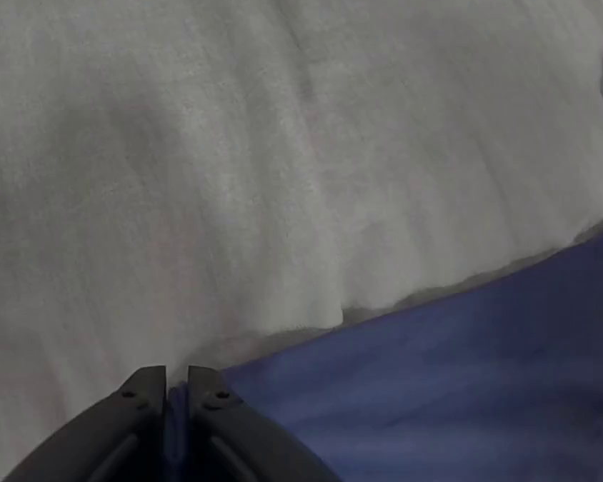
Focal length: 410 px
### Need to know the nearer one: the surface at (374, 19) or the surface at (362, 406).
surface at (362, 406)

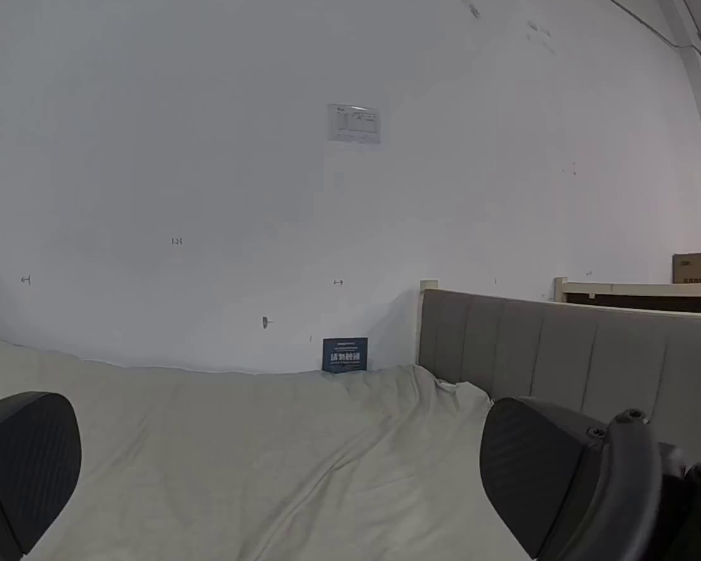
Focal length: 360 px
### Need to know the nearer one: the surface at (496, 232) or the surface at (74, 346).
surface at (74, 346)

